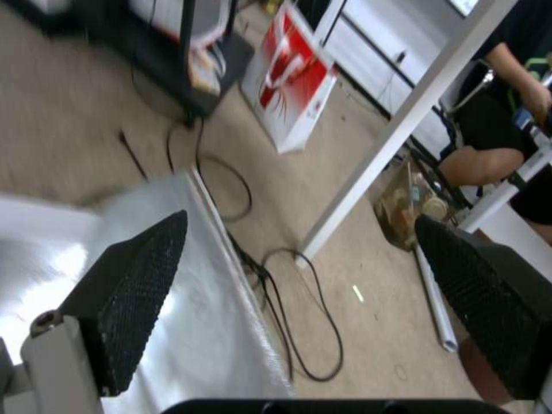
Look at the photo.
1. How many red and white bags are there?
There is one red and white bag.
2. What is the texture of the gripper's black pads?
The black pads have a fine, bumpy texture.
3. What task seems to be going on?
Unclear; the gripper is open and empty.
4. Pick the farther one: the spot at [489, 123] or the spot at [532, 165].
The spot at [489, 123]
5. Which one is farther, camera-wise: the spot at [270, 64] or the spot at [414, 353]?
The spot at [270, 64]
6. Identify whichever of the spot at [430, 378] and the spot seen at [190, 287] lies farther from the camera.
The spot at [430, 378]
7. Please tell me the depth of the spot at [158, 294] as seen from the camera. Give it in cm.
~9.1 cm
